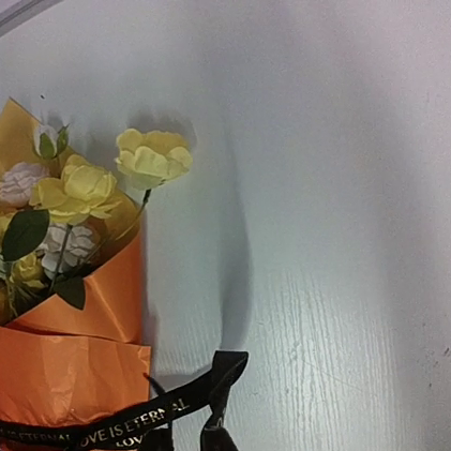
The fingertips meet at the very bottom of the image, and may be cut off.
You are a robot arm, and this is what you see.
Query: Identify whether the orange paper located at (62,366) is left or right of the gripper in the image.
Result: left
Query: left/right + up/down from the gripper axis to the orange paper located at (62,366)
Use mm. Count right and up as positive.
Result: [-105, -125]
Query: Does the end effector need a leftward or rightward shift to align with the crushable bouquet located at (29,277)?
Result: left
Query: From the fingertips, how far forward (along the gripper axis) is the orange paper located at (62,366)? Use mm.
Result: 159
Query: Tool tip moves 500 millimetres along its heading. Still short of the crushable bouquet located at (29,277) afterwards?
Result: no
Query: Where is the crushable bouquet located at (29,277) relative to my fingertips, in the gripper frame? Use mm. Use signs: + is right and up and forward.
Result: [-135, -60, 197]
